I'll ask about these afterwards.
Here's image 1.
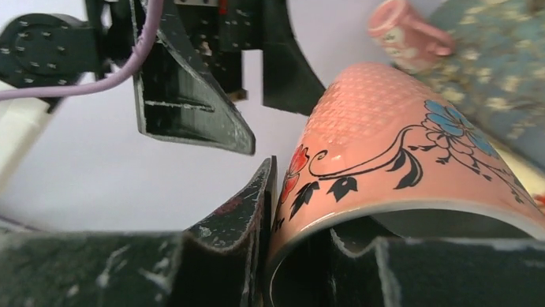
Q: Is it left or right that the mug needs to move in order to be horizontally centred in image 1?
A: Left
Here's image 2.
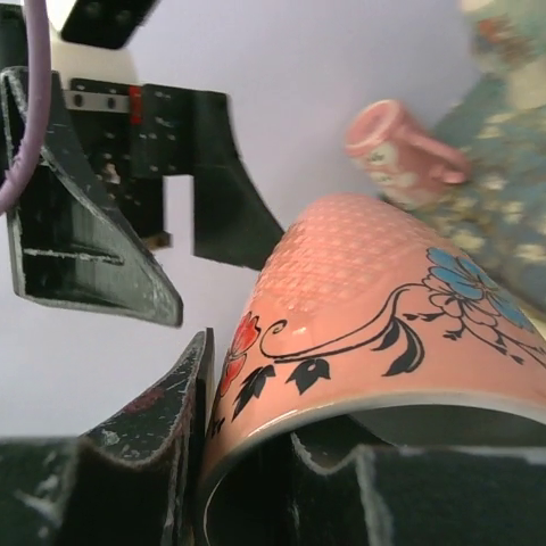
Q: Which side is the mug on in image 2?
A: Right
